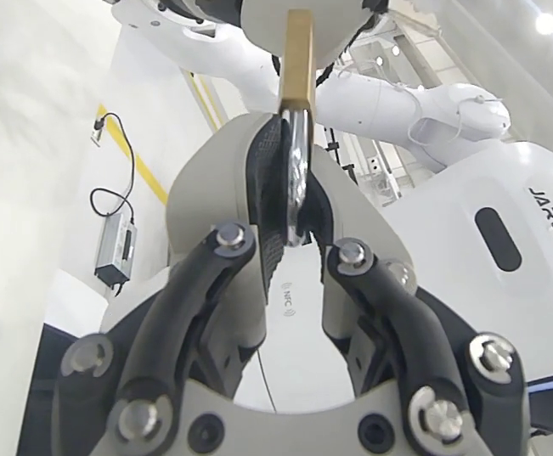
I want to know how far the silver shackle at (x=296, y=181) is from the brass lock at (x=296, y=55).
about 4.3 centimeters
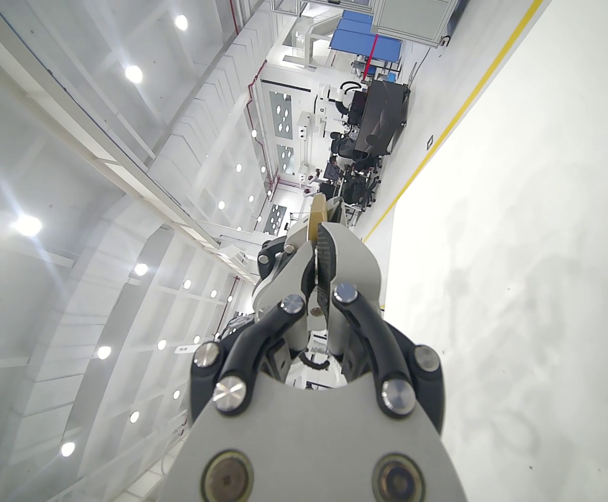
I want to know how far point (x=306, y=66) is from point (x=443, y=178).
about 720.7 centimeters
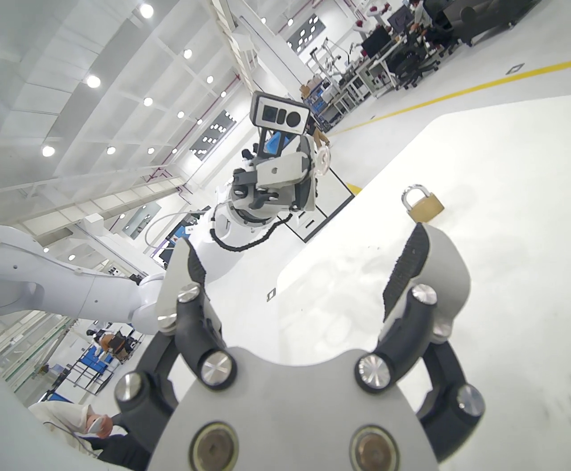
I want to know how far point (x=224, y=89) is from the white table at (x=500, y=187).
about 672.8 centimeters
